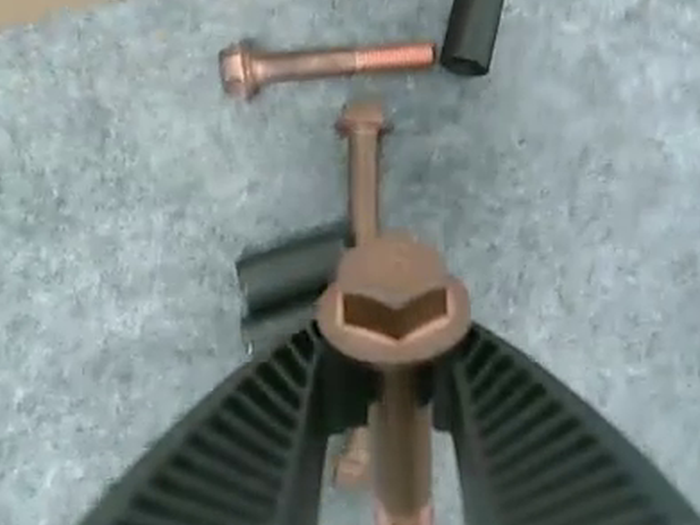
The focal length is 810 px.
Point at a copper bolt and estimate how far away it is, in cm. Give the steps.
Pixel: (249, 68)
Endpoints: (220, 74), (404, 43)
Span in the image = √((404 − 220)² + (74 − 43)²) = 187 px
True span ≈ 6.5 cm
Depth = focal length × true span / span in the image = 810 × 6.5 / 187 = 28.2 cm
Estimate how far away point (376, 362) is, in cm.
11.2
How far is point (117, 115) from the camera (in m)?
0.268
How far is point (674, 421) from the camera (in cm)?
29.2
